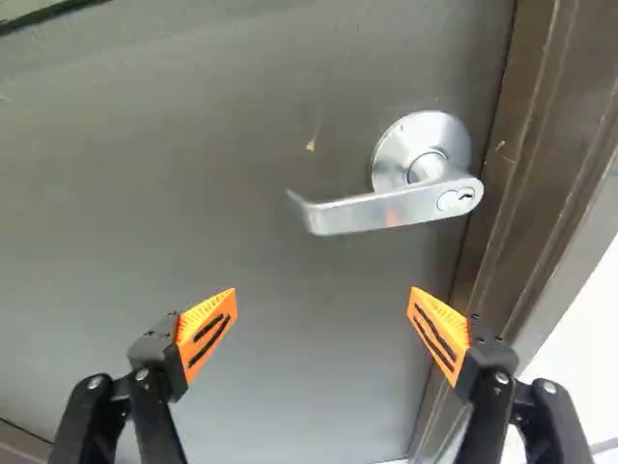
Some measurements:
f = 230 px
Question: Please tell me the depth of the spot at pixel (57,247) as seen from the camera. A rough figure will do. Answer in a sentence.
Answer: The camera is separated from the spot at pixel (57,247) by 22 centimeters.

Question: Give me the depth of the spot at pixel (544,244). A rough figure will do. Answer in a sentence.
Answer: Measured from the camera, the spot at pixel (544,244) is 16 centimeters away.

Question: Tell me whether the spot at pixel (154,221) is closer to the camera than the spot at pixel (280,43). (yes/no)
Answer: No

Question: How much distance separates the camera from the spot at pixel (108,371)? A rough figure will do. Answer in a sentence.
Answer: The estimated depth of the spot at pixel (108,371) from the camera is 33 centimeters.

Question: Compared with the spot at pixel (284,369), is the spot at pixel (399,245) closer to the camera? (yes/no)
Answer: Yes

